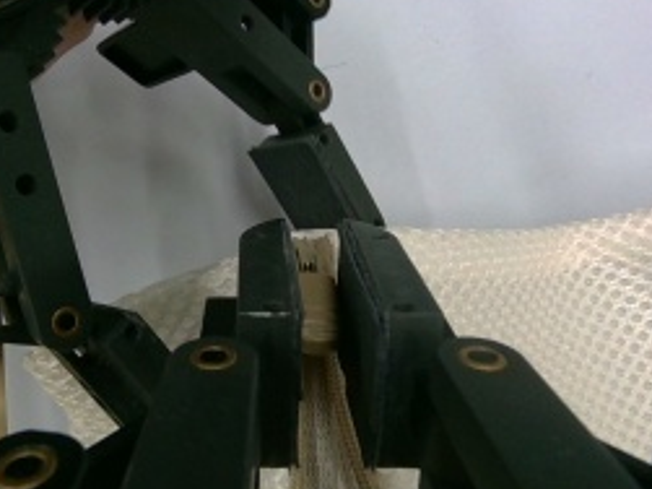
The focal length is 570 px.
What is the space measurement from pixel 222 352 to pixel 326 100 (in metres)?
0.09

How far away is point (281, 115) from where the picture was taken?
0.14 m

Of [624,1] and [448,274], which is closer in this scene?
[448,274]

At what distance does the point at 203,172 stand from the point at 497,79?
0.11 metres

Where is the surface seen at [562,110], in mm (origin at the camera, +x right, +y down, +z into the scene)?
(80, -46, 200)

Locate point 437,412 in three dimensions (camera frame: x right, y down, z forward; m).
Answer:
(0.013, 0.020, 0.068)

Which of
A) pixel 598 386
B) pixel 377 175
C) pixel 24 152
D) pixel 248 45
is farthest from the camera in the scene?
pixel 377 175

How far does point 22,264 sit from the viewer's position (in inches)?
3.74

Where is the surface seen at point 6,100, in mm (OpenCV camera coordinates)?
(-56, -25, 93)

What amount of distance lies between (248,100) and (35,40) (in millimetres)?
55

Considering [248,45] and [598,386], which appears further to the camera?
[598,386]

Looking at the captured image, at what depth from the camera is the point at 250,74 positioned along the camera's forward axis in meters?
0.13

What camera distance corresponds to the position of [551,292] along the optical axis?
0.17 m

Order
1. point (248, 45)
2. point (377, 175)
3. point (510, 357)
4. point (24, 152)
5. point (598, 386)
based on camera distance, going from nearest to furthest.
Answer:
point (510, 357), point (24, 152), point (248, 45), point (598, 386), point (377, 175)

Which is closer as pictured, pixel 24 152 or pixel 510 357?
pixel 510 357

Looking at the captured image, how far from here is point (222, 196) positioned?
184mm

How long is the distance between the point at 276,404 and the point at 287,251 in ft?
0.08

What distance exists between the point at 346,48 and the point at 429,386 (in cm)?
15.8

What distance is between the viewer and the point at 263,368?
7.5cm

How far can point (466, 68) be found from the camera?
0.20 m

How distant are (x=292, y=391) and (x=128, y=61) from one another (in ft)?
0.37

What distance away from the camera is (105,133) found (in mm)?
187

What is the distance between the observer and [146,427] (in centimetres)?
5.5
